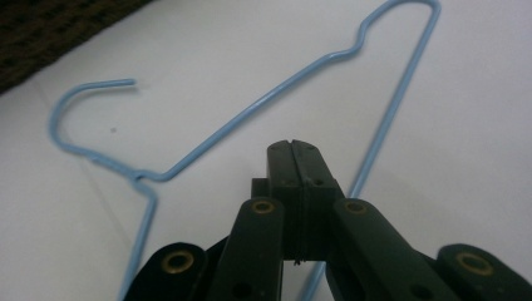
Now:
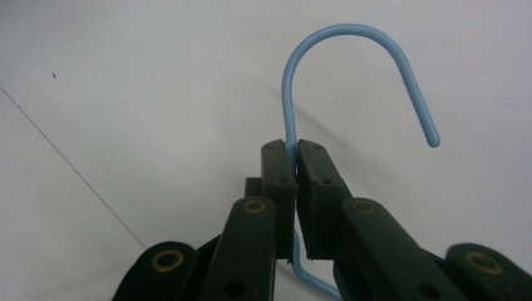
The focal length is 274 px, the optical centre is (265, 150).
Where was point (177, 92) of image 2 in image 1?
[225, 151]
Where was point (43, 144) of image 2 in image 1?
[94, 199]
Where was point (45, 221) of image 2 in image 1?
[84, 281]
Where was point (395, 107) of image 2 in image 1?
[477, 177]
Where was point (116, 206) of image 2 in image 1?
hidden
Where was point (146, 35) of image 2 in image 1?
[200, 94]
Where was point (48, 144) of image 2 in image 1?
[98, 199]
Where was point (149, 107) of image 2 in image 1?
[197, 166]
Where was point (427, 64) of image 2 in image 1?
[516, 126]
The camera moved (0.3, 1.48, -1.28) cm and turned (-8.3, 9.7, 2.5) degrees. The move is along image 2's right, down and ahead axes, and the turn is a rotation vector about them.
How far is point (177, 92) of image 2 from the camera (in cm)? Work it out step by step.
In image 1: (225, 151)
Lens distortion: small
Corrected for the turn = (225, 151) rotated by (8.3, -9.7, -2.5) degrees = (174, 113)
Shift in y = 113 - 92 = 21 px
Pixels from centre = 113 - 150 = -37 px
Depth = (focal length * move down - pixels from centre * move ahead) / shift = (274 * 1.48 - (-37) * (-1.28)) / 21 = (405.52 - 47.36) / 21 = 358.16 / 21 = 17.1 cm
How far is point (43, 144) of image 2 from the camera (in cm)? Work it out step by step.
In image 1: (94, 199)
Lens distortion: small
Corrected for the turn = (94, 199) rotated by (8.3, -9.7, -2.5) degrees = (27, 172)
Shift in y = 172 - 144 = 28 px
Pixels from centre = 172 - 150 = 22 px
Depth = (focal length * move down - pixels from centre * move ahead) / shift = (274 * 1.48 - 22 * (-1.28)) / 28 = (405.52 - (-28.16)) / 28 = 433.68 / 28 = 15.5 cm
